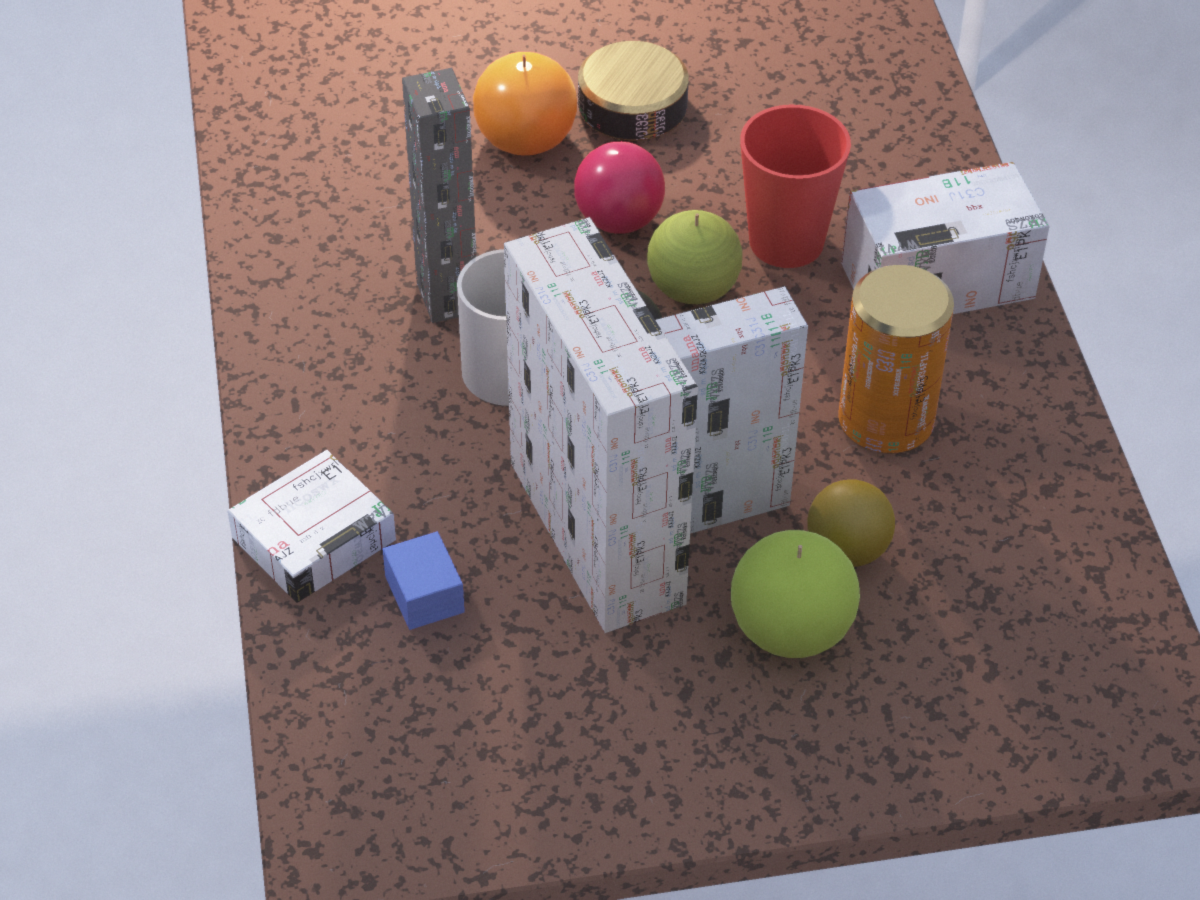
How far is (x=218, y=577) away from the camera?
2.575 meters

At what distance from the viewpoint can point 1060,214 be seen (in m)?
2.955

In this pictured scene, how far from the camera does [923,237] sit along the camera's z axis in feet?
5.500

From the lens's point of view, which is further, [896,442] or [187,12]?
[187,12]

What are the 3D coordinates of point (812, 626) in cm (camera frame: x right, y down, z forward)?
(13.0, 10.8, 147.9)

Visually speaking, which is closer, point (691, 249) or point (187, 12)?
point (691, 249)

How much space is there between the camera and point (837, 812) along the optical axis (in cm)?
145.2

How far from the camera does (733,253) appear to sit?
170.0cm

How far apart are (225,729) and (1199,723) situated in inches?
47.88

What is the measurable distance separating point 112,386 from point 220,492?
211 mm

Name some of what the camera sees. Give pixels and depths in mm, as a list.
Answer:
- can [633, 90]: 1836 mm

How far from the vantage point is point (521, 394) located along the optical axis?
1.549 m

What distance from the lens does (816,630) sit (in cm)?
148.2

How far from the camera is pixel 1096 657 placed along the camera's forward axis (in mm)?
1529

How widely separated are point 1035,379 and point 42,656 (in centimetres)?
123.2

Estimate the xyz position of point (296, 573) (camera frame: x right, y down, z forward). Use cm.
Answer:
(-19.3, 7.8, 153.3)

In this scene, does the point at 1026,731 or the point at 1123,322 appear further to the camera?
the point at 1123,322

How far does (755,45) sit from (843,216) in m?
0.206
